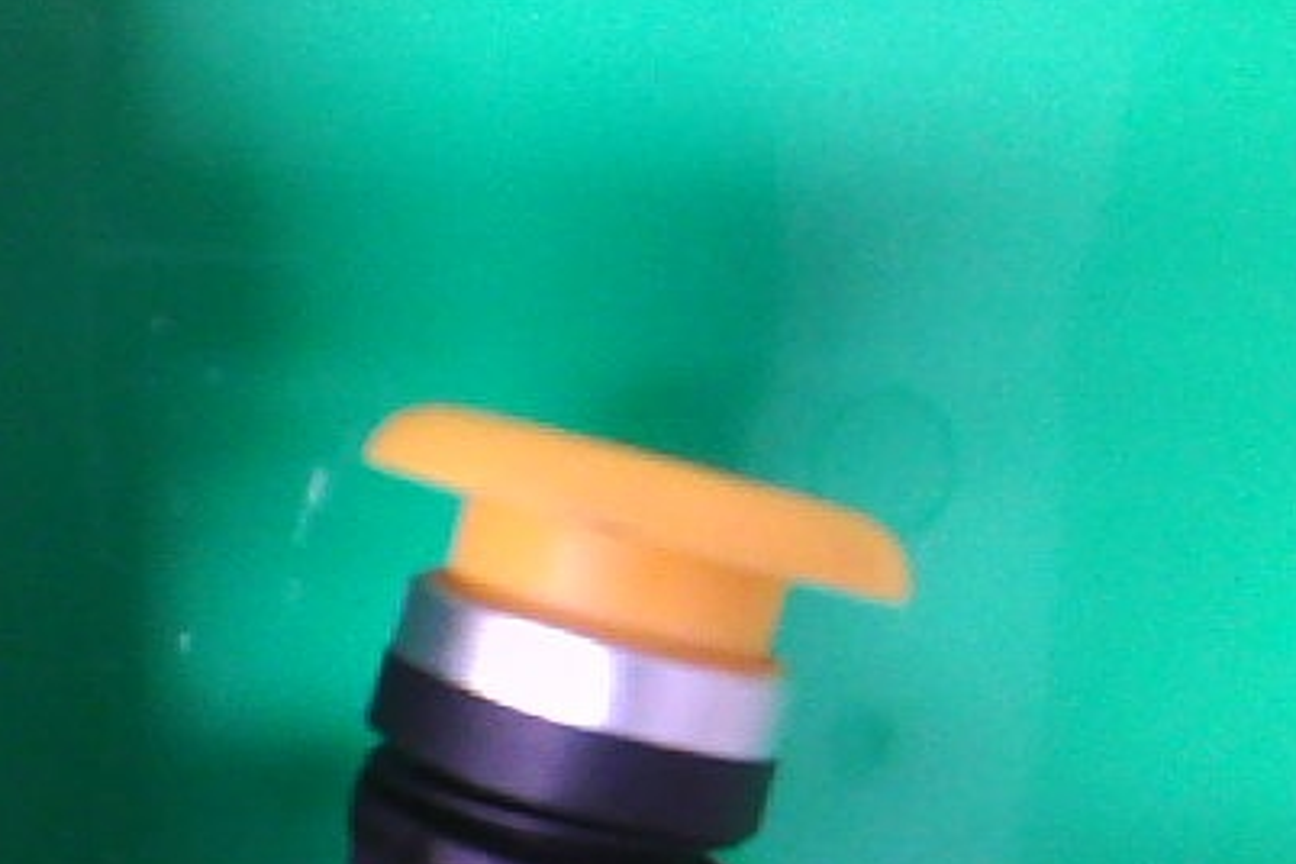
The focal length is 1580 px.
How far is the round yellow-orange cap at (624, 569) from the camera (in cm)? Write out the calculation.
Physical span ≈ 1.1 cm
Endpoints: (607, 635), (655, 454)
Span in the image = √((655 - 607)² + (635 - 454)²) = 187 px
Distance = focal length · physical span / span in the image = 1580 · 1.1 / 187 = 9.3 cm
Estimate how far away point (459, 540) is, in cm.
10.6
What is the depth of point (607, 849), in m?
0.097
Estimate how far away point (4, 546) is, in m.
0.152
